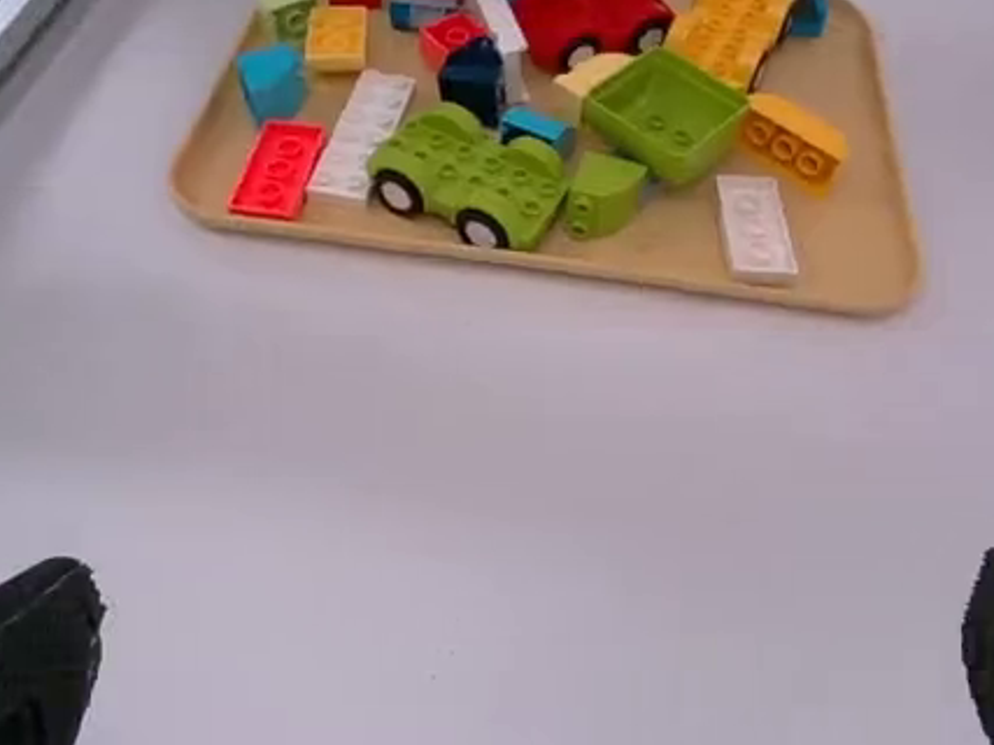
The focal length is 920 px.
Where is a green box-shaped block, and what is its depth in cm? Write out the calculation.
Pixel: (662, 110)
Opposite edges: (614, 75), (724, 153)
Span in pixels = sqrt((724 - 614)**2 + (153 - 75)**2) = 135 px
Actual span ~ 7.3 cm
Distance from the camera = focal length * actual span / span in pixels = 920 * 7.3 / 135 = 49.7 cm
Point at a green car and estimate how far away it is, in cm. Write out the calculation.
Pixel: (445, 168)
Opposite edges: (387, 142), (556, 215)
Span in pixels = sqrt((556 - 387)**2 + (215 - 142)**2) = 184 px
Actual span ~ 9.2 cm
Distance from the camera = focal length * actual span / span in pixels = 920 * 9.2 / 184 = 46.0 cm
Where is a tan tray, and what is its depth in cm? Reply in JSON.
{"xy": [853, 236], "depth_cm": 47.6}
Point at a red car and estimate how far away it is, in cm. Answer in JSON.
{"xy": [615, 15], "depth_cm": 54.3}
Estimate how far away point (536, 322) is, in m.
0.430
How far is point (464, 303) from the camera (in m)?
0.434
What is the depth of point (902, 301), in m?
0.440
